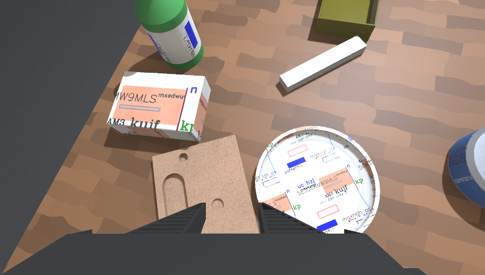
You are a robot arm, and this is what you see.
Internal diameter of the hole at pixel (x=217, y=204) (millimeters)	14
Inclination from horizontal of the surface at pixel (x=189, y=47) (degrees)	90
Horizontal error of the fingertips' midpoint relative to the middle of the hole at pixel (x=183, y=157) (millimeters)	105
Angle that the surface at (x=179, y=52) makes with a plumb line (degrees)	0
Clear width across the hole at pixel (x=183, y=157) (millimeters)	11
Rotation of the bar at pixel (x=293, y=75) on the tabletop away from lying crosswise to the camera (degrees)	27
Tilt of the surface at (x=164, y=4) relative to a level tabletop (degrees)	56
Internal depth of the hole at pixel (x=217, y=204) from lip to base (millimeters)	3
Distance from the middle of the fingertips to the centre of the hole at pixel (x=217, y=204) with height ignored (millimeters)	37
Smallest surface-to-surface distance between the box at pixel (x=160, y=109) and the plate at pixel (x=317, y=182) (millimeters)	81
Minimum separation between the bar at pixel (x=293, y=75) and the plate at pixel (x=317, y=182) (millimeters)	56
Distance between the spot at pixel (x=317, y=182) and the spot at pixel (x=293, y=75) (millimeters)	136
